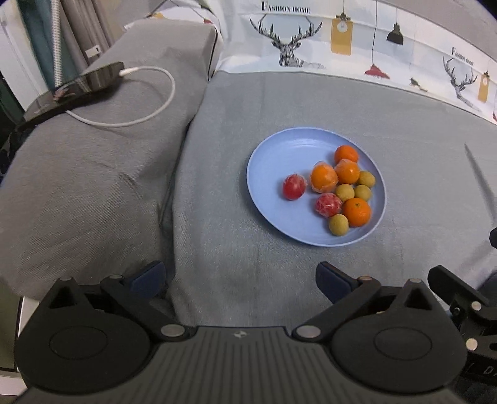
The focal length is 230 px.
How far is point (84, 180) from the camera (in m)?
0.169
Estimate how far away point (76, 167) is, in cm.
16.9
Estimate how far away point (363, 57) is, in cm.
48.4
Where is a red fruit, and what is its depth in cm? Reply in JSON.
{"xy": [328, 204], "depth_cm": 27.1}
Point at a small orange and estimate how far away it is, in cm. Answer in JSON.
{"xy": [356, 209], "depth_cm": 26.2}
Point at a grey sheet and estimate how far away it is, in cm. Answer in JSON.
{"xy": [240, 272], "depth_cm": 26.1}
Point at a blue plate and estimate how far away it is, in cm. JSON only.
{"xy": [292, 150], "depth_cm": 33.9}
